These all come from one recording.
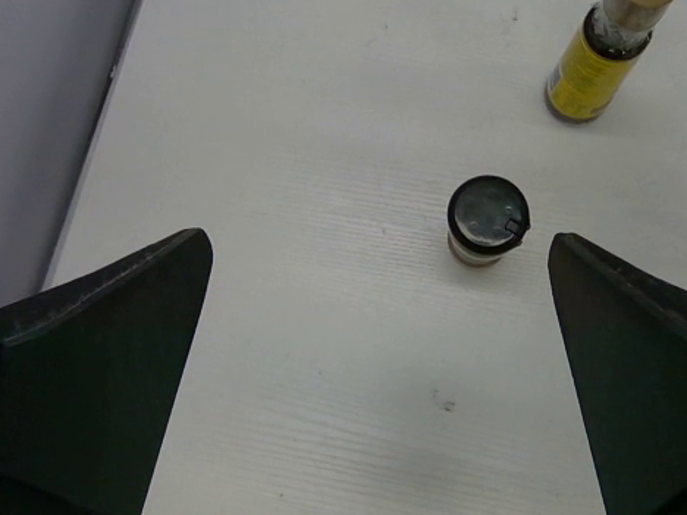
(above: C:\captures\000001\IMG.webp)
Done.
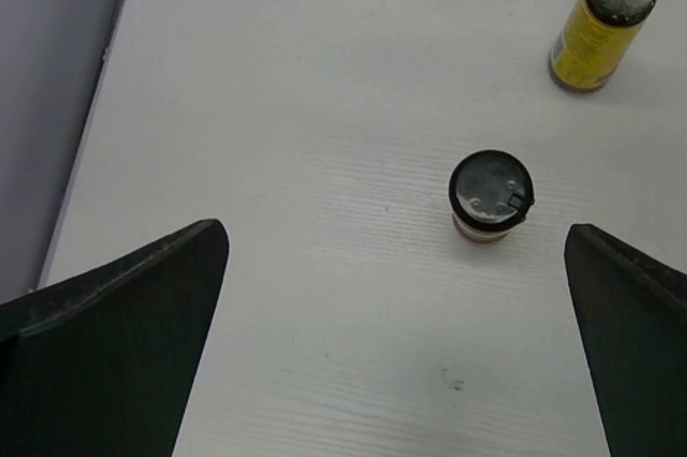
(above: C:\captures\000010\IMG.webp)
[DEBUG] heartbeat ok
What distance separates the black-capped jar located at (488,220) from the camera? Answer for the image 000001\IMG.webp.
28.2 cm from the camera.
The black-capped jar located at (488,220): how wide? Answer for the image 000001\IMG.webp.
Close to 3.9 cm.
